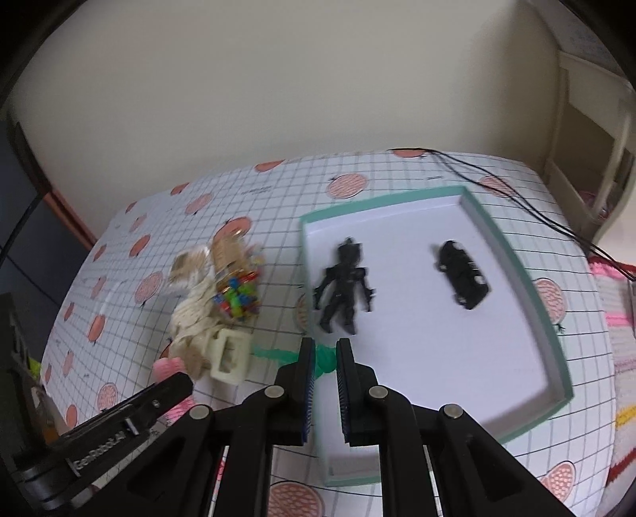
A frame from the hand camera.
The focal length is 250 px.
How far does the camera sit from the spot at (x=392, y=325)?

0.226 metres

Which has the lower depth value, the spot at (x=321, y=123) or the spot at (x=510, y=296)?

The spot at (x=510, y=296)

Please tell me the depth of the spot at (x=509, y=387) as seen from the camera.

0.160 metres

